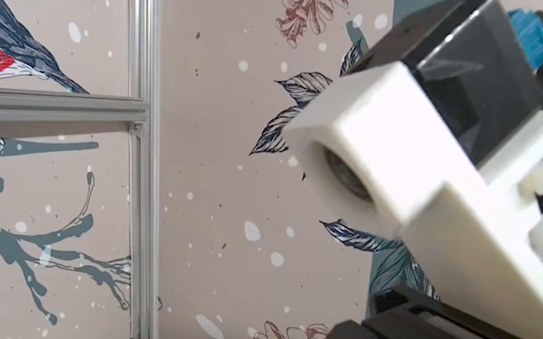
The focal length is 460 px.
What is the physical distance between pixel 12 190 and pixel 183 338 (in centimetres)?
42.0

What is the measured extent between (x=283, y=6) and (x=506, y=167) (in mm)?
652

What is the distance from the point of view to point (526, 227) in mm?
128

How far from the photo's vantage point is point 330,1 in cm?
69.2

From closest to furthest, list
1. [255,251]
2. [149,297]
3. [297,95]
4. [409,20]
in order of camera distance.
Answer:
[409,20] < [297,95] < [255,251] < [149,297]

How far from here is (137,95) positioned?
81.9cm

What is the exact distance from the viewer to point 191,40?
2.598ft

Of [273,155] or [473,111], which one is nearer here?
[473,111]

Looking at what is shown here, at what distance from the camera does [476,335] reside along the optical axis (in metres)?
0.134

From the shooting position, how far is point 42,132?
2.164ft

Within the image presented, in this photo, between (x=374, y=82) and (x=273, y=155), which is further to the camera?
(x=273, y=155)

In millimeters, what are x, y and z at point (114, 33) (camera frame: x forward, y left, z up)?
(779, 264, 207)

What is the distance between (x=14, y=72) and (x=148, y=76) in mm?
242

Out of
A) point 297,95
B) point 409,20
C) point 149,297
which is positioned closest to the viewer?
point 409,20

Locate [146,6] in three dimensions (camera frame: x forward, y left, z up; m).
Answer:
(0.803, 0.215, 0.252)

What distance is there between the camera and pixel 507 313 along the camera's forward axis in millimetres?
123

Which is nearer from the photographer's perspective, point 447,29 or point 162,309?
point 447,29

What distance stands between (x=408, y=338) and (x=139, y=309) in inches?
32.43

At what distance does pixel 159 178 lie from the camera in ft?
2.784

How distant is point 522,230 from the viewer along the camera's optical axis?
12.8 centimetres

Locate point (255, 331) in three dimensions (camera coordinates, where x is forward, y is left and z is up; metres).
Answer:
(0.798, 0.032, -0.270)

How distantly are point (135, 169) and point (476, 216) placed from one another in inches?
31.26
